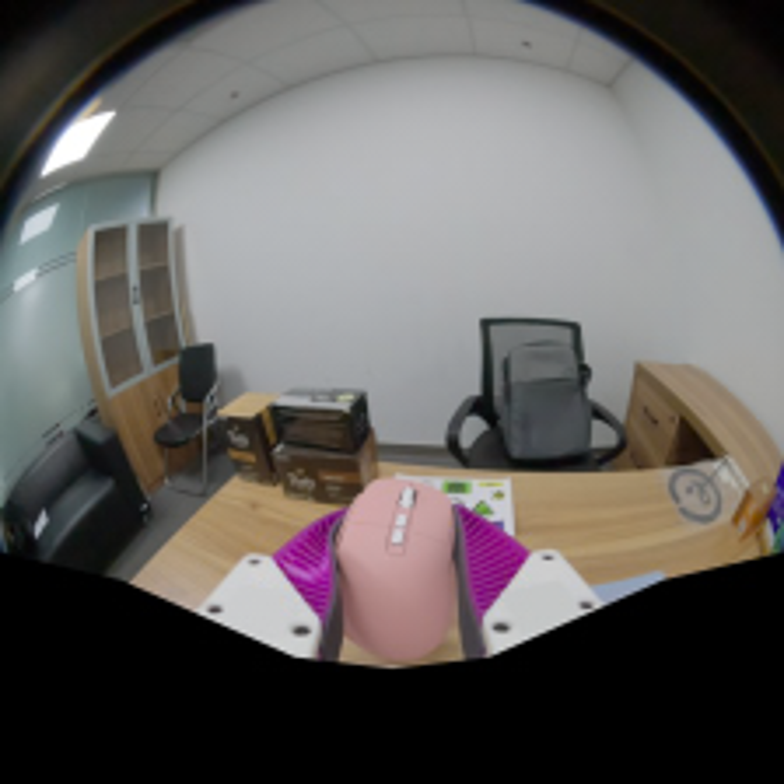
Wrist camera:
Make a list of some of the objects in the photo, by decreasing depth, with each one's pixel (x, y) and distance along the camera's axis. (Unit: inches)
black chair: [194, 404], 79.8 in
black office chair: [533, 400], 38.2 in
gray backpack: [544, 404], 37.6 in
brown cardboard box: [250, 421], 18.5 in
brown cardboard box: [306, 474], 17.9 in
black box: [309, 418], 17.0 in

